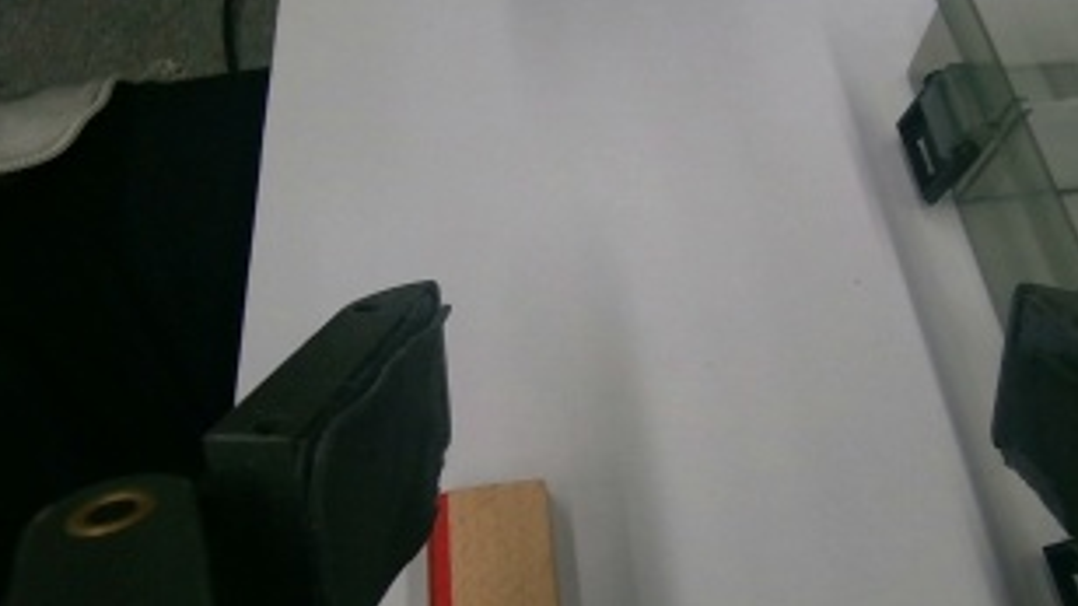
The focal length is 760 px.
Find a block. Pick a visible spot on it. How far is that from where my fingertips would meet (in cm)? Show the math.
Where the fingertips would meet: pixel (716, 320), depth ≈ 11.2 cm
Block: pixel (491, 555), depth ≈ 15.2 cm
Ahead = object depth - fingertip depth = 15.2 - 11.2 = 4.0 cm
Right of the fingertips ≈ -4.2 cm
Down from the fingertips ≈ 4.9 cm
Distance = sqrt(ahead^2 + right^2 + down^2) = sqrt(4.0^2 + (-4.2)^2 + 4.9^2) = 7.6 cm
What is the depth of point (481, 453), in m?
0.176
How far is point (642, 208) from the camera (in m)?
0.209
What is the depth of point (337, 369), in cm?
7.3
